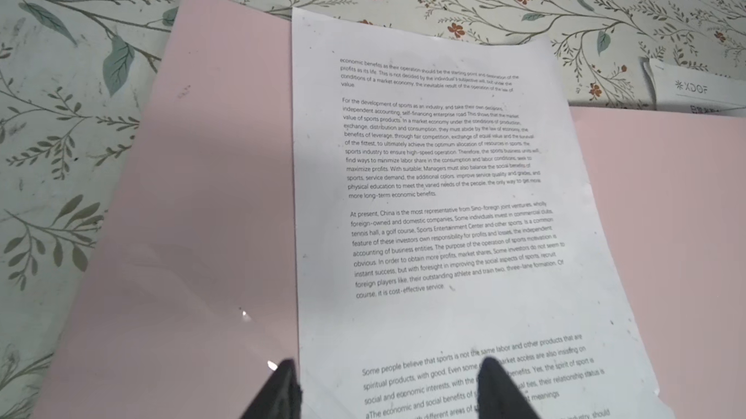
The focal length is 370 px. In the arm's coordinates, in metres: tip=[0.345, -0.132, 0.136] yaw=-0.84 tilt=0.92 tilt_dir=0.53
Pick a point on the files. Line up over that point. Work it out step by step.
Files: at (442, 210)
Going straight down, the gripper lands at: (325, 365)
Error right in the image ≈ 0.072 m
Error up in the image ≈ 0.086 m
Image right, in the arm's axes = (cos(yaw), sin(yaw)) = (cos(-0.84), sin(-0.84)) = (0.667, -0.745)
Image up, in the arm's axes = (-sin(yaw), cos(yaw)) = (0.745, 0.667)
Move = error right × image right + error up × image up = 0.072 × (0.667, -0.745) + 0.086 × (0.745, 0.667) = (0.112, 0.004) m
Goal = tip + move = (0.345, -0.132) + (0.112, 0.004) = (0.457, -0.128) m
Length of the move = √(0.112² + 0.004²) = 0.112 m
Lined up before the move (within 0.02 m)? 0.112 ≥ 0.02, so no
